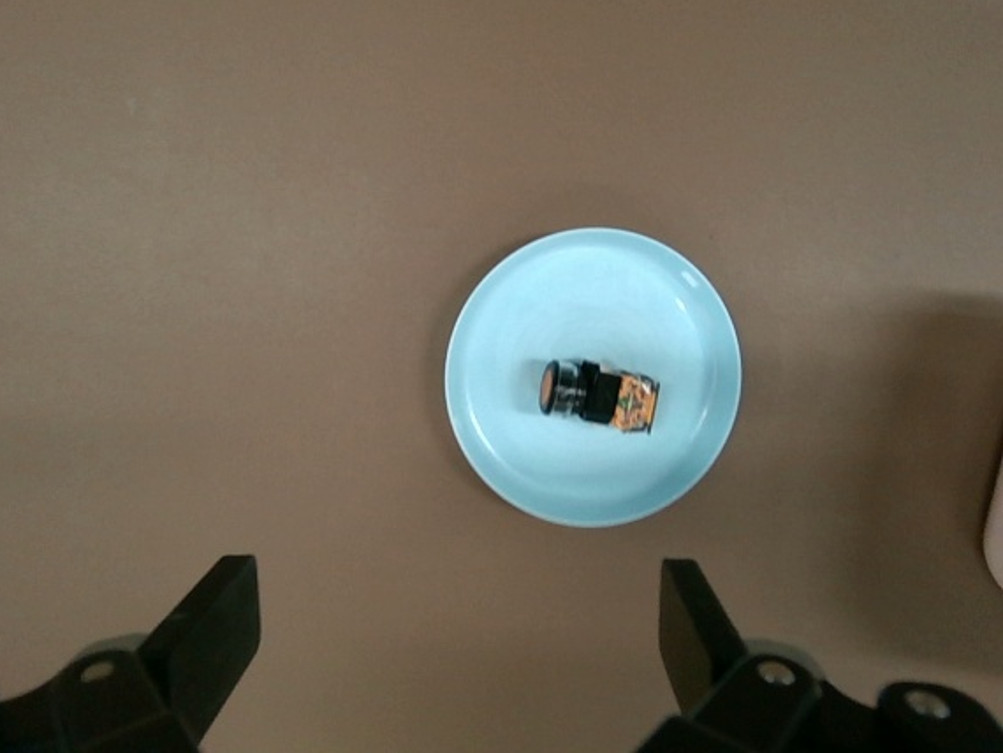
**Question:** Would you mind estimating how wide the blue plate is?
**Answer:** 185 mm.

**Question:** The blue plate is how far from the camera?
**Answer:** 434 mm.

